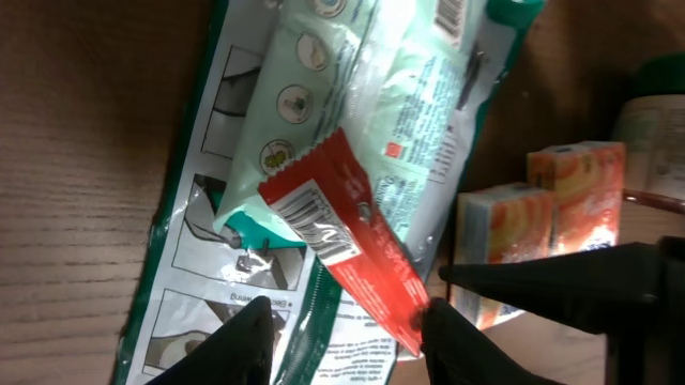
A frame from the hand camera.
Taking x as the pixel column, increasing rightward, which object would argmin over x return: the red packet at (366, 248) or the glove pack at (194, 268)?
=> The glove pack
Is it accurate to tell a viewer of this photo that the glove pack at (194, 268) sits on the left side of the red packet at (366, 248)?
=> Yes
